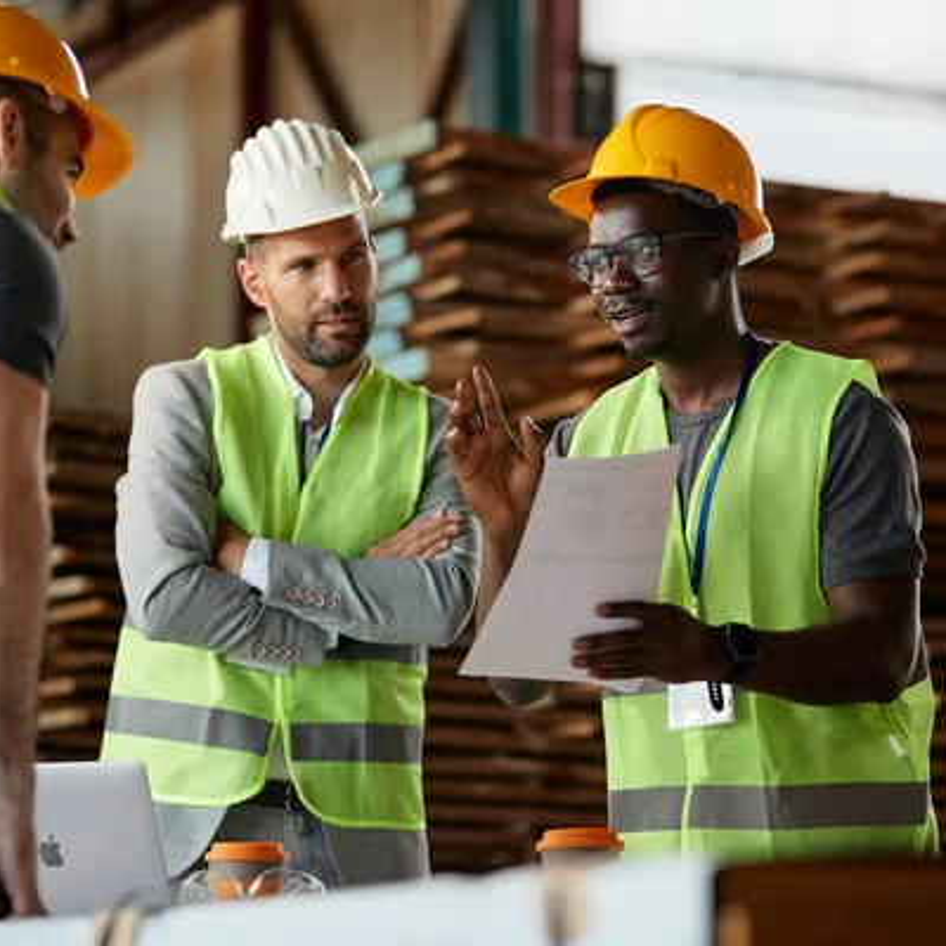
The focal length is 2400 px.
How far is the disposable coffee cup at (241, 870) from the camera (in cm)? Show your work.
Endpoints: (205, 858), (288, 859)
Real size ≈ 12.8 cm
Apparent size = √((288 − 205)² + (859 − 858)²) = 83 px
Distance from the camera = focal length × real size ÷ apparent size = 2400 × 12.8 ÷ 83 = 370.1 cm
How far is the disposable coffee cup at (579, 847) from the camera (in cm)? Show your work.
Endpoints: (535, 849), (622, 842)
Real size ≈ 12.5 cm
Apparent size = √((622 − 535)² + (849 − 842)²) = 87 px
Distance from the camera = focal length × real size ÷ apparent size = 2400 × 12.5 ÷ 87 = 344.8 cm
